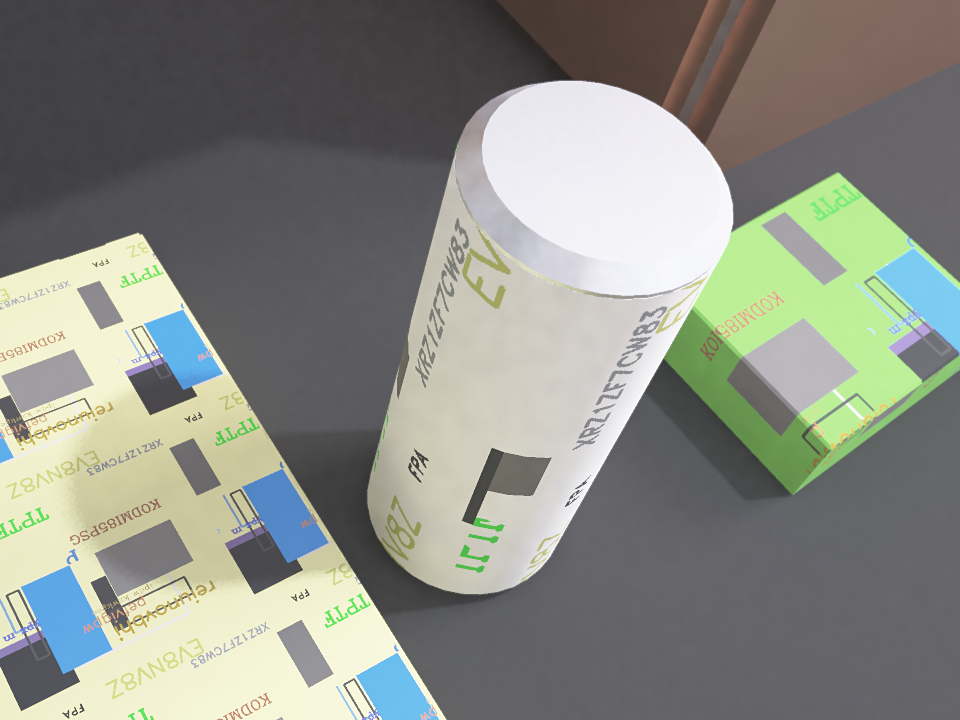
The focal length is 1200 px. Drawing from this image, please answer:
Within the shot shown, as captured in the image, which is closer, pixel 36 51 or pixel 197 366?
pixel 197 366

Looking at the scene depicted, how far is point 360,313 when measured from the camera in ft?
1.169

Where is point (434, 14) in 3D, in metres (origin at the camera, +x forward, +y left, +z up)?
(0.442, 0.017, 0.127)

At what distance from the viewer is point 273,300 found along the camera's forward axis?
35.2 centimetres

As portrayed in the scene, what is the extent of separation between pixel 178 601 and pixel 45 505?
0.125ft

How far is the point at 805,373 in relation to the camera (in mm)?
342

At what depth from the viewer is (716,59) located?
392mm

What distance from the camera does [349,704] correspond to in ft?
0.846

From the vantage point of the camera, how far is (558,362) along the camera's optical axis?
22.3cm

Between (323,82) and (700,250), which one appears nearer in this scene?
(700,250)

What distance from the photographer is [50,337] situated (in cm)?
29.5

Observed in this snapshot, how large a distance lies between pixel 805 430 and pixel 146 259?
0.185m

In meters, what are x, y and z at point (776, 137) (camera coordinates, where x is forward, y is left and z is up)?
(0.431, -0.107, 0.080)

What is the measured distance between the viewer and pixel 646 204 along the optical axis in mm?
215

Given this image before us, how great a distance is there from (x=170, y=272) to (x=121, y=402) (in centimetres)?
7.2

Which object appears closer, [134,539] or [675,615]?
[134,539]

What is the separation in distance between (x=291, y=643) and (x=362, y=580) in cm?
4.6
